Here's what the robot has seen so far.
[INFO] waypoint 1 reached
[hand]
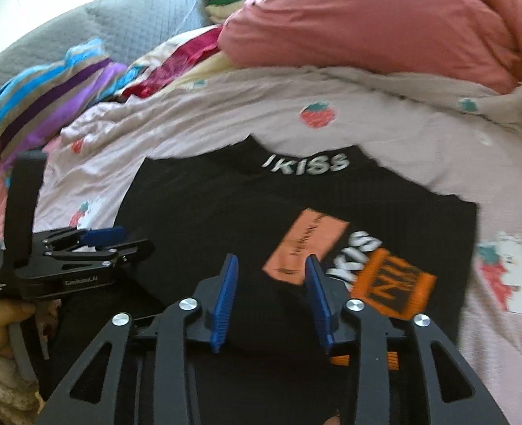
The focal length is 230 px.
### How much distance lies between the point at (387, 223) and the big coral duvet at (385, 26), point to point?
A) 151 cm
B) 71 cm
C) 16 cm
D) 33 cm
D

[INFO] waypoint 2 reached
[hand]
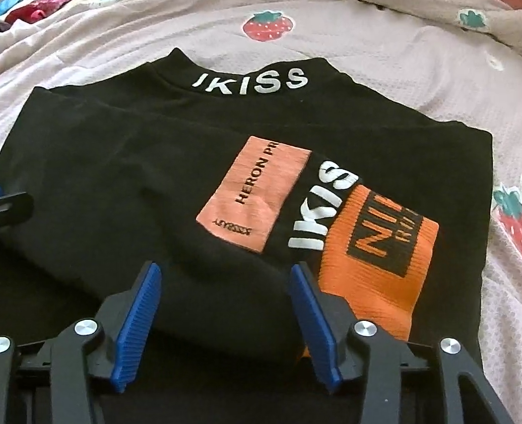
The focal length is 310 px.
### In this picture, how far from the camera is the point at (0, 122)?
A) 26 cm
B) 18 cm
A

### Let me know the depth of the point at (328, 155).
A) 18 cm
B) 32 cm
A

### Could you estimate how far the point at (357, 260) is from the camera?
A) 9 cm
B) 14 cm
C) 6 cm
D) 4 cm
B

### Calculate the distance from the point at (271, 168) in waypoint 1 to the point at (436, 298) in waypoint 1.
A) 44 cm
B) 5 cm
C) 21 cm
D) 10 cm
C

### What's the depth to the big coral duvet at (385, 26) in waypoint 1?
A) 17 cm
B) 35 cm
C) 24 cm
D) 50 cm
C

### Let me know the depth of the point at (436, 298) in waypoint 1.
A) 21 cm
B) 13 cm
B

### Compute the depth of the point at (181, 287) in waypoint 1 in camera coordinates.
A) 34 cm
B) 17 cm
B

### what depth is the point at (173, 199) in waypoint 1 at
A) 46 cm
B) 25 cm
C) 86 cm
B

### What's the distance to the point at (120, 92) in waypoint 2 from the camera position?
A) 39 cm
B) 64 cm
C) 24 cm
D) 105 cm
C

